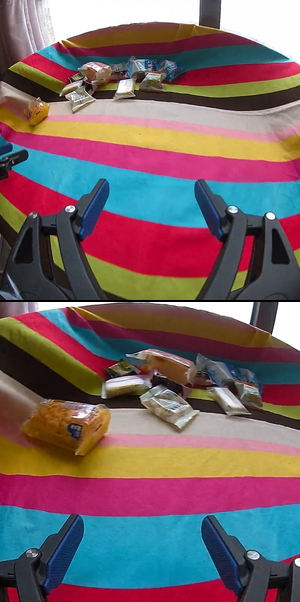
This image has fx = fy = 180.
Prompt: Which is closer to where the photo was taken from, point (197, 345) or the orange snack pack seen at (66, 425)?
Response: the orange snack pack seen at (66, 425)

Prompt: camera to point (169, 429) distance pls
Response: approximately 24.0 centimetres

Prompt: If you stretched a string from the orange snack pack seen at (66, 425) straight to the striped tablecloth seen at (144, 494), how long would it be?
Response: approximately 11.3 centimetres

Prompt: Estimate how far point (14, 478) lies from point (59, 555) in the physical scene.
Response: approximately 15.6 centimetres

